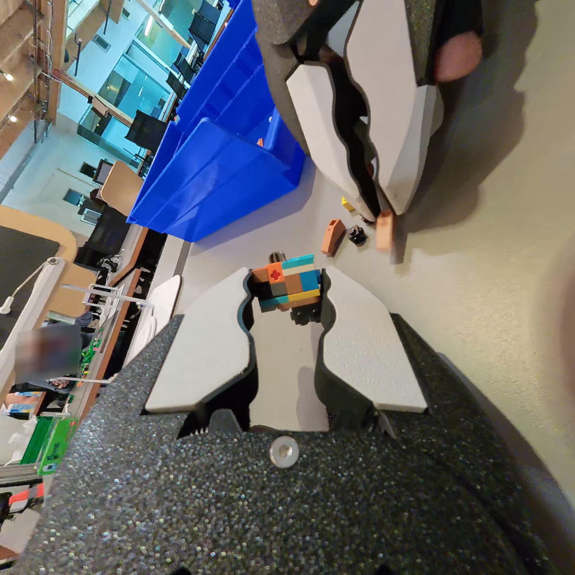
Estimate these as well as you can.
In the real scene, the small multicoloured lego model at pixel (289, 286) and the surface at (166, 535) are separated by nine centimetres, point to point.
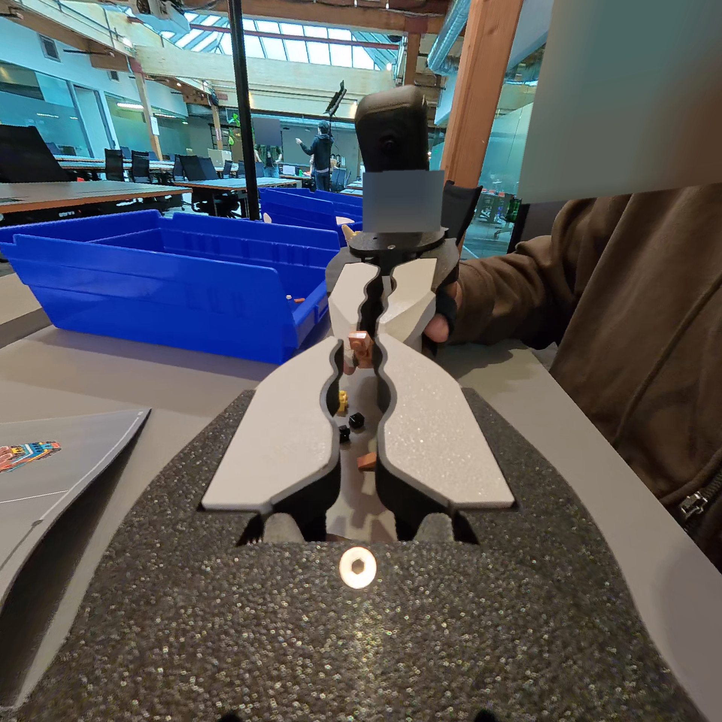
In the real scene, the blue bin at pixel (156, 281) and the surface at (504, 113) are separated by five hundred forty-five centimetres, point to point.
